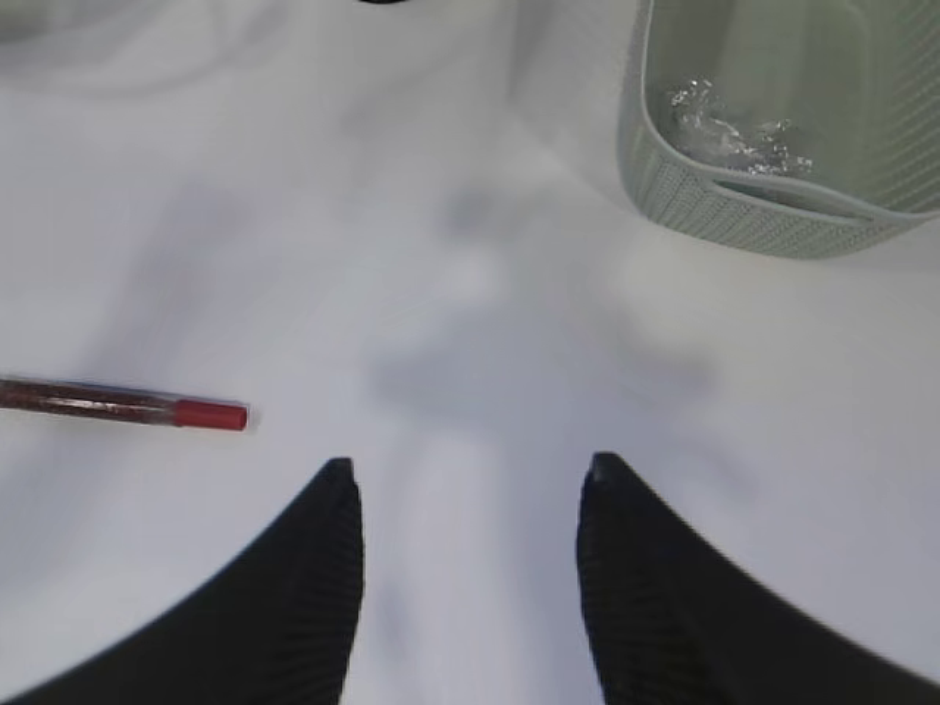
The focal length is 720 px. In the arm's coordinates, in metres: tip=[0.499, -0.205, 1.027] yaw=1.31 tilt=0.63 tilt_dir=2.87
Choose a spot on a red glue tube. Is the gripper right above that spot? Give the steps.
Red glue tube: pixel (119, 407)
Where the gripper would land: (456, 472)
Gap right in the picture: about -0.165 m
Gap up in the picture: about 0.035 m
Picture right, in the arm's axes = (cos(yaw), sin(yaw)) = (cos(1.31), sin(1.31)) = (0.258, 0.966)
Picture up, in the arm's axes = (-sin(yaw), cos(yaw)) = (-0.966, 0.258)
Move = gap right * picture right + gap up * picture up = -0.165 * (0.258, 0.966) + 0.035 * (-0.966, 0.258) = (-0.076, -0.150) m
Goal = tip + move = (0.499, -0.205) + (-0.076, -0.150) = (0.423, -0.355) m
Length of the move = sqrt((-0.076)^2 + (-0.150)^2) = 0.168 m
Lined up (within 0.02 m)? 0.168 >= 0.02, so no
